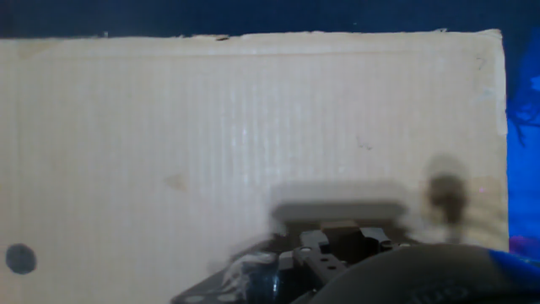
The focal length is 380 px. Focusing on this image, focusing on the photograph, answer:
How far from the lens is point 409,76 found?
27.7cm

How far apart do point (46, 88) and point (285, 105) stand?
0.171 meters

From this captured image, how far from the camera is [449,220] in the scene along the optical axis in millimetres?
276

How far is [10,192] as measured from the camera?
273 millimetres

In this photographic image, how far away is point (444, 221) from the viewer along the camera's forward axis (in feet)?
0.906

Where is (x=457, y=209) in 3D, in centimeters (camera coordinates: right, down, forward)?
(13.1, 4.0, 27.6)

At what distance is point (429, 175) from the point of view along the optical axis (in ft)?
0.907

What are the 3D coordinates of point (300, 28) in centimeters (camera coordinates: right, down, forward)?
(1.8, -9.2, 27.8)

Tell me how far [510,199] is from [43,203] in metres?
0.337

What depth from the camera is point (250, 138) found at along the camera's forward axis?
27.6 cm

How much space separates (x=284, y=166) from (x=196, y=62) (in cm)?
9.9

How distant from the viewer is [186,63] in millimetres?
276

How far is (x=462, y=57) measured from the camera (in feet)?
0.911

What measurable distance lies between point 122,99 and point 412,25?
0.216 meters

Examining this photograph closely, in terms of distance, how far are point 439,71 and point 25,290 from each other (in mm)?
336

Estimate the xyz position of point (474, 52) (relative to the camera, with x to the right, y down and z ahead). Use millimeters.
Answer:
(144, -74, 278)

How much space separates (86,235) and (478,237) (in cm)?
28.1

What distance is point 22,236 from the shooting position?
0.272 meters
